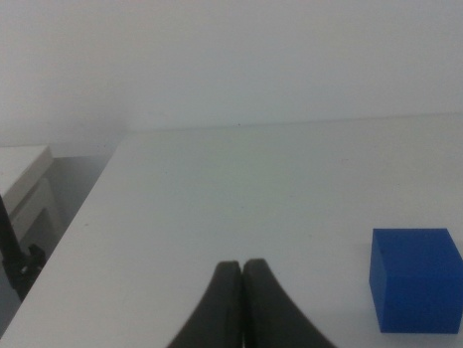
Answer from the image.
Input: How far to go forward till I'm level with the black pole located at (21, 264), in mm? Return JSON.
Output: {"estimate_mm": 306}
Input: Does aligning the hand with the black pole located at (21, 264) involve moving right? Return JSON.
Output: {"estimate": false}
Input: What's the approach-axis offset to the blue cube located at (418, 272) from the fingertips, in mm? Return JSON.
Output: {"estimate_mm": 141}
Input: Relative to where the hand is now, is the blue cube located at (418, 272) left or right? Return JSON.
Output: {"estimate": "right"}
